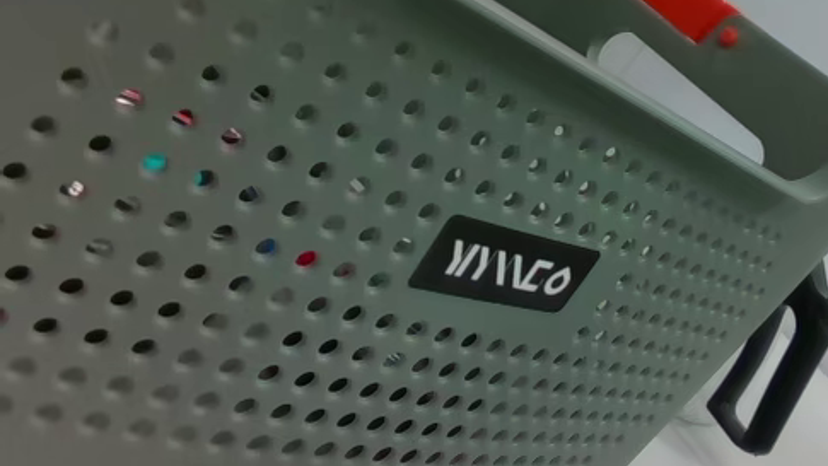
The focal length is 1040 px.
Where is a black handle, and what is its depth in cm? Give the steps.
Location: (816, 311)
Edges: (732, 439), (825, 276)
Size in pixels = √((825 − 732)² + (439 − 276)²) = 188 px
Real size ≈ 9.8 cm
Depth = focal length × real size / size in pixels = 1040 × 9.8 / 188 = 54.2 cm
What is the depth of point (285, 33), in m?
0.185
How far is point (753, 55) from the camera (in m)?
0.445
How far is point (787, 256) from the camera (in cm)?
34.8
